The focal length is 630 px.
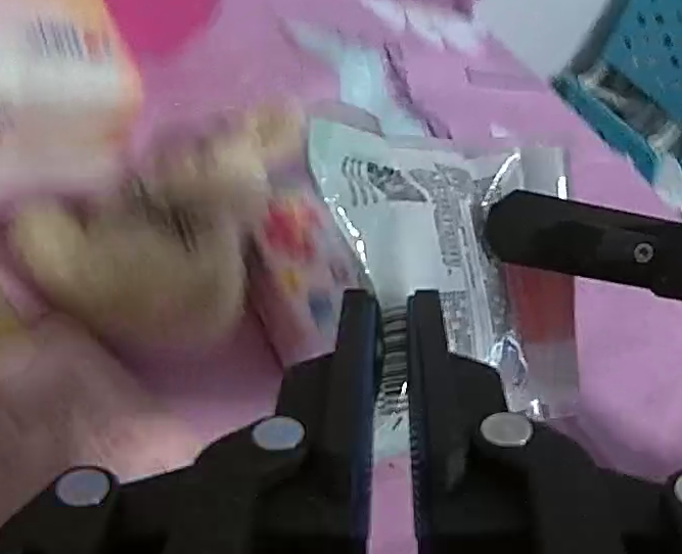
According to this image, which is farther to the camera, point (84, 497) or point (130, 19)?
point (130, 19)

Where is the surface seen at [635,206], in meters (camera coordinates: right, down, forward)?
(0.238, -0.050, 0.470)

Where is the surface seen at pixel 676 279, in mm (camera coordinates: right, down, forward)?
(76, 3, 130)

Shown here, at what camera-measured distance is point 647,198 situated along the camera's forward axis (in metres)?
0.49

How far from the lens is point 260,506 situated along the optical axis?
73mm

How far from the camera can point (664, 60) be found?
2.575 feet

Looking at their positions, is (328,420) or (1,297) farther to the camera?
(1,297)

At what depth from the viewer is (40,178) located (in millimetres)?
209

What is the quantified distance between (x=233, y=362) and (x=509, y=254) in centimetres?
11.9

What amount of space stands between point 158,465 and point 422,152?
0.12m

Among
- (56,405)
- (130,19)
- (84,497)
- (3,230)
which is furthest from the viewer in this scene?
(130,19)

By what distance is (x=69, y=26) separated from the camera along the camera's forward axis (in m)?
0.20

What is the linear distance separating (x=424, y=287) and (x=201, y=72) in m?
0.24

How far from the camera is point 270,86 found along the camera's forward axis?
0.34 m

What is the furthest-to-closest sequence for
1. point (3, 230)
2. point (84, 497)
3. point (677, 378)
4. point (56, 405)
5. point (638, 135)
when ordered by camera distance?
point (638, 135)
point (677, 378)
point (3, 230)
point (56, 405)
point (84, 497)

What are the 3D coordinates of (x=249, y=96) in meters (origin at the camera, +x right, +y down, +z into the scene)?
(-0.050, -0.095, 0.324)

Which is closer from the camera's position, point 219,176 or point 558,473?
point 558,473

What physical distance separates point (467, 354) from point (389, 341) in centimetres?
1.9

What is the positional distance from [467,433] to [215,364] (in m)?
0.14

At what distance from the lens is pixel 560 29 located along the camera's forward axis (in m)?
0.82

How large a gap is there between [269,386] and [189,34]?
0.20m

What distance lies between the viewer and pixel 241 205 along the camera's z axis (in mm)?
210

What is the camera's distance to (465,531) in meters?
0.07
